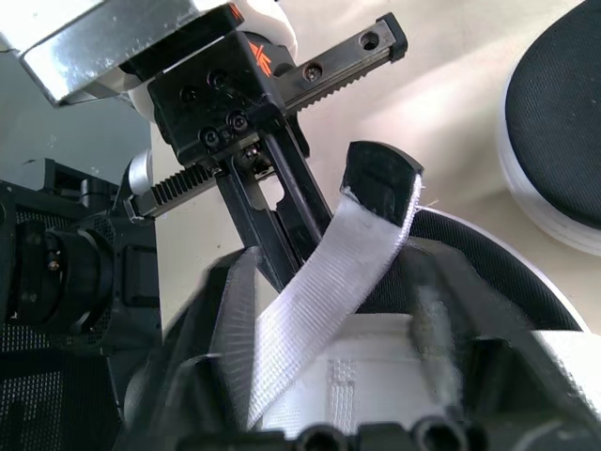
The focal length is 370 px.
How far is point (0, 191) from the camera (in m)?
0.249
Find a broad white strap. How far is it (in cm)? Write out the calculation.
Pixel: (358, 249)
Endpoints: (295, 275), (351, 313)
Size in the image = √((351 - 295)² + (313 - 275)²) = 68 px
Real size ≈ 1.7 cm
Distance = focal length × real size / size in the image = 370 × 1.7 / 68 = 9.2 cm
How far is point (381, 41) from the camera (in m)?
0.110
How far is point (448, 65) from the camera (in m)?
0.149
